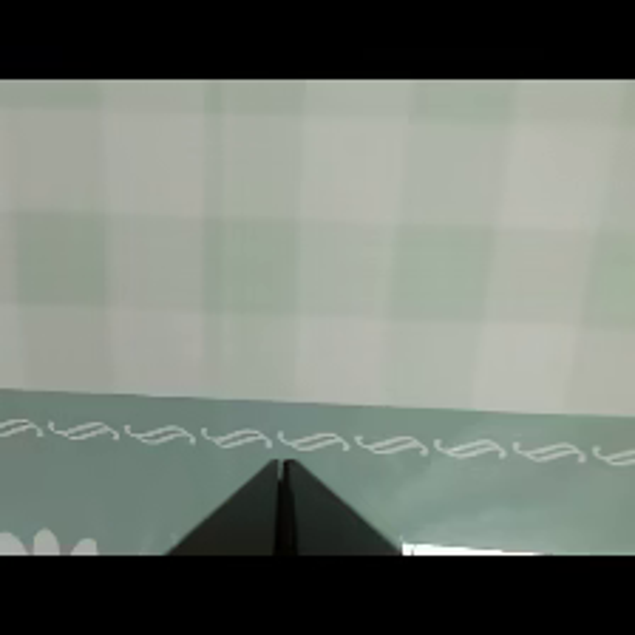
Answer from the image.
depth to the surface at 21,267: 29.1 cm
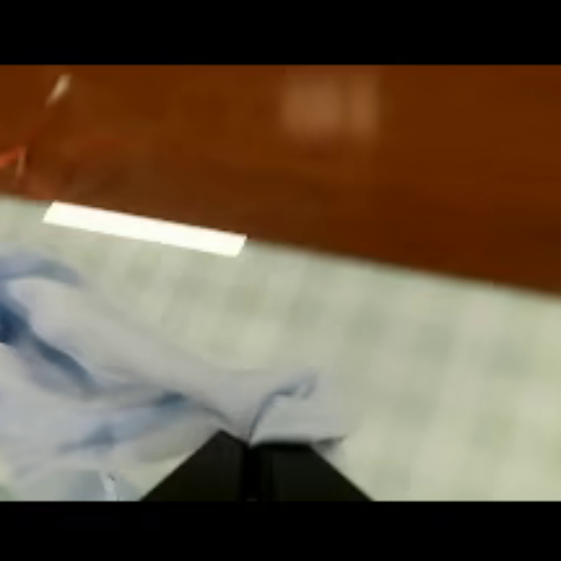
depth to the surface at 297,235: 72.4 cm
